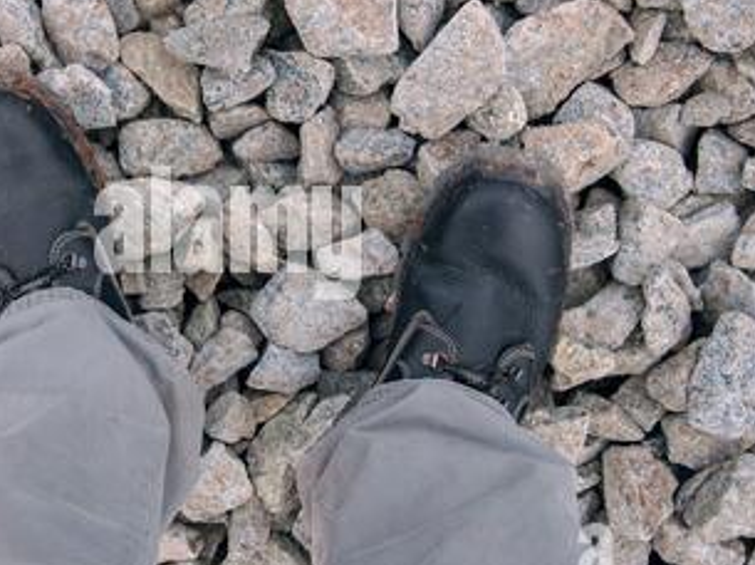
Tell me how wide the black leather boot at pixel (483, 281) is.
10.5 centimetres.
